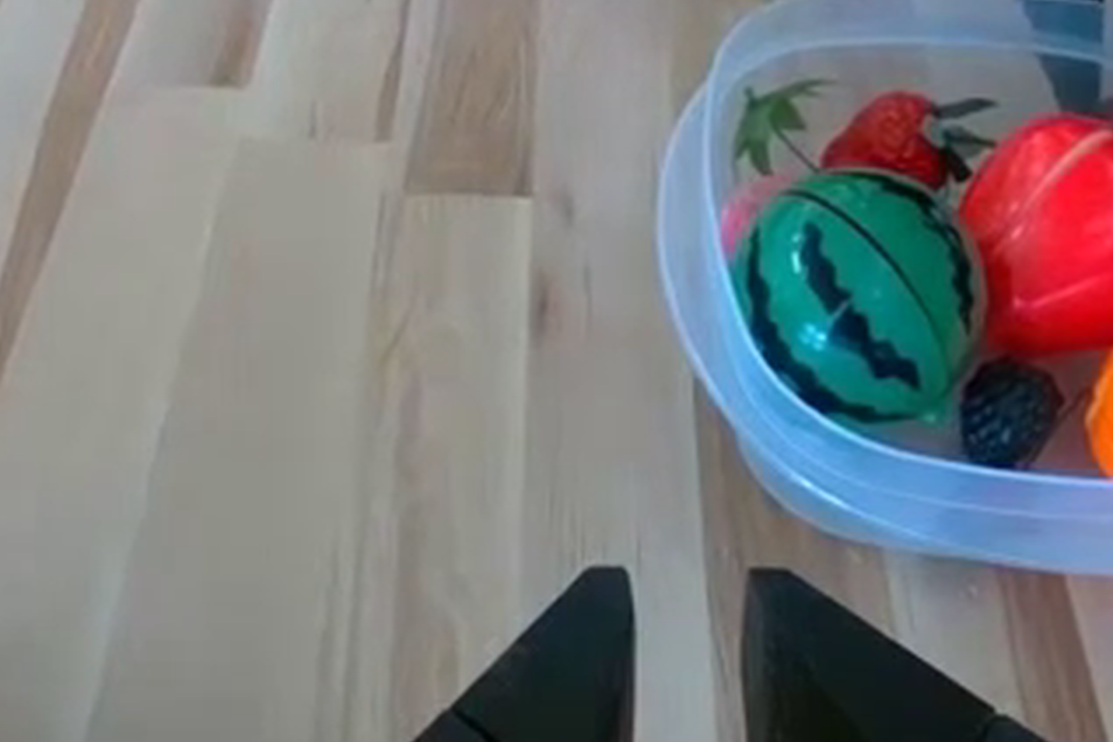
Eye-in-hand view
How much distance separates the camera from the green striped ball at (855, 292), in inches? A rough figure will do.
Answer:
About 9 inches.
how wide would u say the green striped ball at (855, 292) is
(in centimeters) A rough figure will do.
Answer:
About 5 centimeters.
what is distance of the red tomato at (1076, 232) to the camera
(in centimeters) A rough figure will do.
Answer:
About 25 centimeters.
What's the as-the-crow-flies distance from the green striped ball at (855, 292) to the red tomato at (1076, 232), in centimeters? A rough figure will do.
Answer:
About 6 centimeters.
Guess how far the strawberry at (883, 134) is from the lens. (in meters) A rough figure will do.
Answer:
About 0.30 meters.
